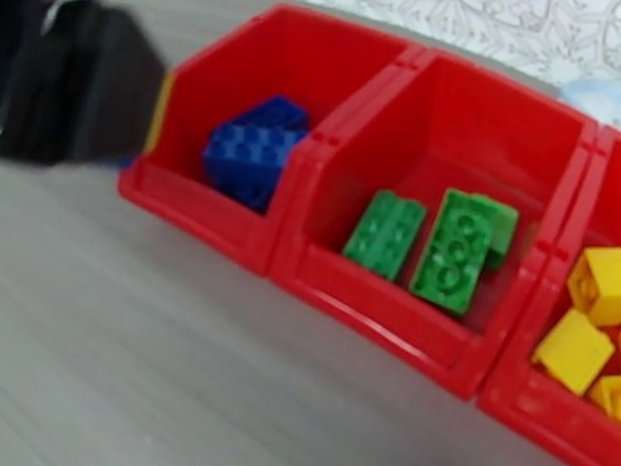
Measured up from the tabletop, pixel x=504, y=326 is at 6.0 centimetres.
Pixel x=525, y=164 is 2.9 centimetres above the tabletop.
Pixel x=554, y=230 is 8.0 centimetres above the tabletop.
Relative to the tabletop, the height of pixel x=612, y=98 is 3.8 centimetres.
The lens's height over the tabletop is 25.8 centimetres.
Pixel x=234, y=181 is 3.0 centimetres above the tabletop.
